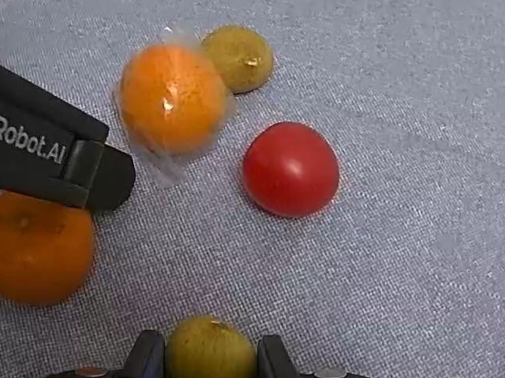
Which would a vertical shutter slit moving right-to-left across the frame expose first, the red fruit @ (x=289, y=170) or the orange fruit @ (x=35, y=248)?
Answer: the red fruit
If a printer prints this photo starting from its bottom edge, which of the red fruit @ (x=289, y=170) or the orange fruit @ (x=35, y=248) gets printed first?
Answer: the orange fruit
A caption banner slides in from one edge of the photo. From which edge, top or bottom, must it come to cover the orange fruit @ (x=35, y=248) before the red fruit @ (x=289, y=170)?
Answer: bottom
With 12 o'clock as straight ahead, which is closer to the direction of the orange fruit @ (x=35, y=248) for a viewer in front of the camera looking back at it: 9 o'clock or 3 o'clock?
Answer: 3 o'clock
